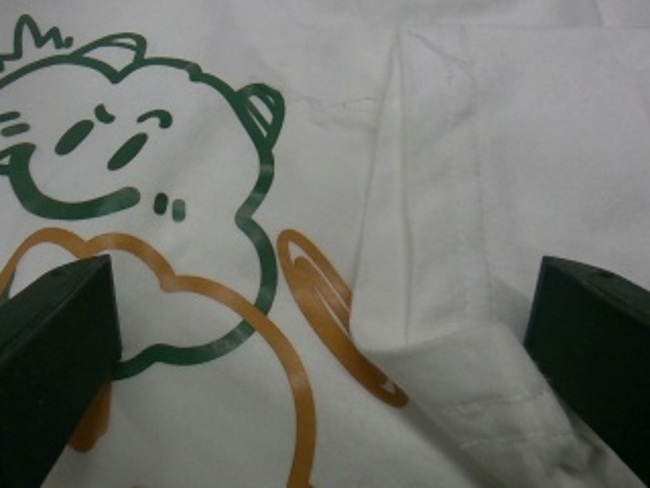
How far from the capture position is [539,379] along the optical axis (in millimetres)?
82

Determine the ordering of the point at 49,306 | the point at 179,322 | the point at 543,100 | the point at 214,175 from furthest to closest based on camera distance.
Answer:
the point at 543,100
the point at 214,175
the point at 179,322
the point at 49,306

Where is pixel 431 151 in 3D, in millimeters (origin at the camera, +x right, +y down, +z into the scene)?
(29, -25, 124)

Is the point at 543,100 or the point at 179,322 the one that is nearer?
the point at 179,322

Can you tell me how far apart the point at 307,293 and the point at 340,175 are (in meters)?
0.04

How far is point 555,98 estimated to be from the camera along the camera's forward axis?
0.452ft

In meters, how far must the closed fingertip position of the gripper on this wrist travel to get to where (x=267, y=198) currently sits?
0.02

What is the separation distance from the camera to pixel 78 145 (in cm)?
11.6

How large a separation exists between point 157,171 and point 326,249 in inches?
1.96

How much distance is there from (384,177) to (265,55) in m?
0.06

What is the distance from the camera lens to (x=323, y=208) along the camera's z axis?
114mm

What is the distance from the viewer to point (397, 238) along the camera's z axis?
0.336 feet

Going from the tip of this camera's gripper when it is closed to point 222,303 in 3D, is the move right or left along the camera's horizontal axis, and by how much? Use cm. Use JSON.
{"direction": "left", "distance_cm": 2.2}

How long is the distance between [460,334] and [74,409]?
6.7cm

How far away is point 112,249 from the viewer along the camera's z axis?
0.10m

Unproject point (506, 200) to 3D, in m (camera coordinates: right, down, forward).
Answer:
(0.047, -0.011, 0.120)

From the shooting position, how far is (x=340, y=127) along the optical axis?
0.13 meters

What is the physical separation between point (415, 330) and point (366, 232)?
3.3cm

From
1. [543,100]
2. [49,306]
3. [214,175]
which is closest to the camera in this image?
[49,306]

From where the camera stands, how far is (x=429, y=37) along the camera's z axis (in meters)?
0.15

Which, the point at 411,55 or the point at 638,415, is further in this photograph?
the point at 411,55

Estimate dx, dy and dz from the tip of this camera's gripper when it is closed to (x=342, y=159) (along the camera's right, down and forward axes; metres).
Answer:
(0.006, -0.030, 0.009)

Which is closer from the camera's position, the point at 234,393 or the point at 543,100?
the point at 234,393

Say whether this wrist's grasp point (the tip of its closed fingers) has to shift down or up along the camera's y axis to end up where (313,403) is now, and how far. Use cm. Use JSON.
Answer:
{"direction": "down", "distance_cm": 2.3}

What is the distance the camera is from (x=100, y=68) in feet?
0.43

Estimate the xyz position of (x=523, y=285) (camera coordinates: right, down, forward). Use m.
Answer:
(0.041, 0.009, 0.095)
